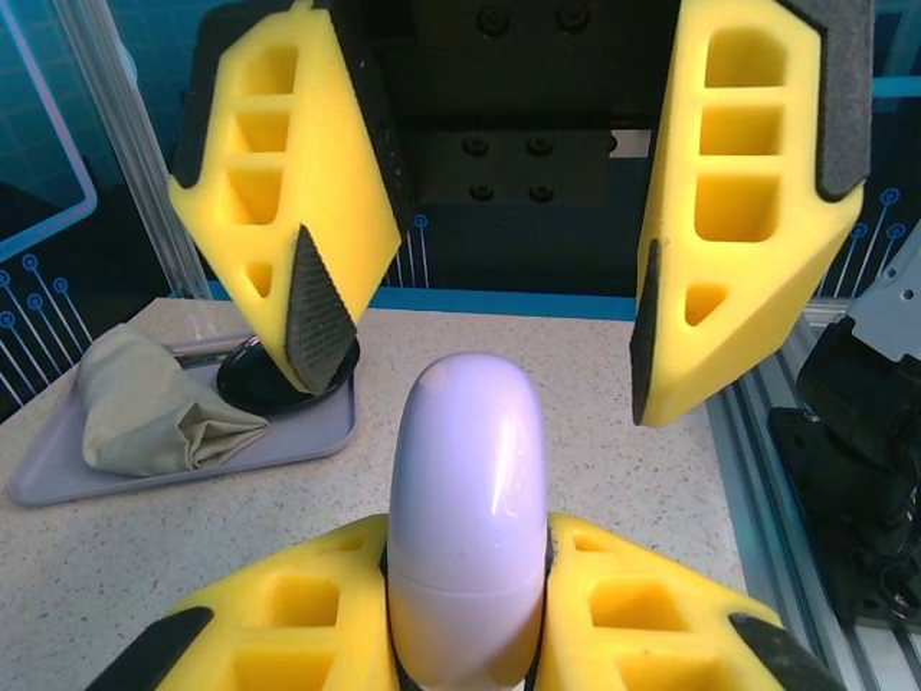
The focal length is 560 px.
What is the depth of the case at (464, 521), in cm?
6.8
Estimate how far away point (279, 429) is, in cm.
53.2
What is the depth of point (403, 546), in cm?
6.5
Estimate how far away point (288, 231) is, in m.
0.088
